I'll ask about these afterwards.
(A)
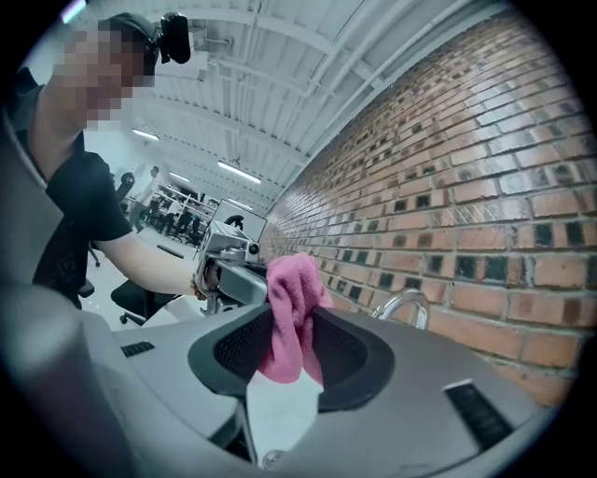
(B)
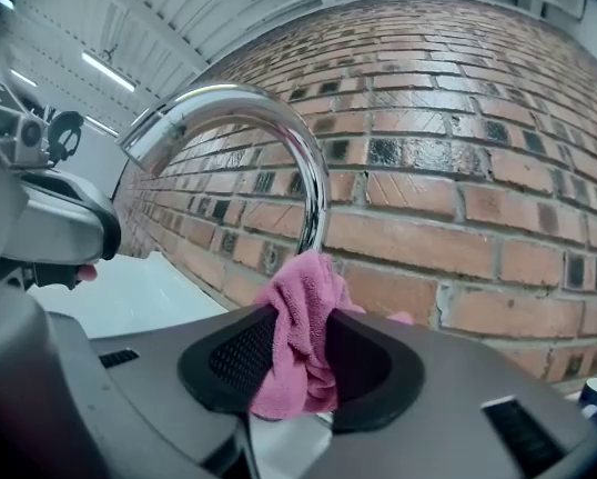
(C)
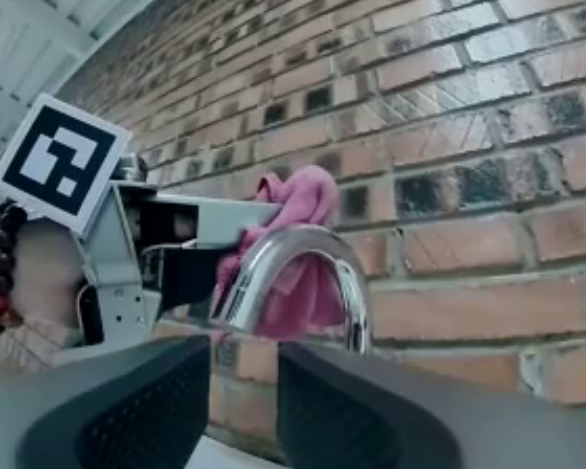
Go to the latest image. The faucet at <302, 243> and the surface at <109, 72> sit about 143.1cm from each other.
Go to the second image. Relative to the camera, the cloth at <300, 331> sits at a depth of 10.1cm.
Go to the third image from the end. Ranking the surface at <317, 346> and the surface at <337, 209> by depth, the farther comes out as the surface at <337, 209>.
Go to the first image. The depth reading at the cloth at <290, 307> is 9.8cm.
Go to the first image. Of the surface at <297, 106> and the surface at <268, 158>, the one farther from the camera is the surface at <268, 158>.
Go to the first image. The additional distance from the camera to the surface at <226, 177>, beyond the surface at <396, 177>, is 314.6cm.
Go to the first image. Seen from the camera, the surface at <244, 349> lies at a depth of 6.9cm.
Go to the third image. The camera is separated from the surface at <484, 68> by 33.0cm.
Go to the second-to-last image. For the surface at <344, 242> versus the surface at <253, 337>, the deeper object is the surface at <344, 242>.
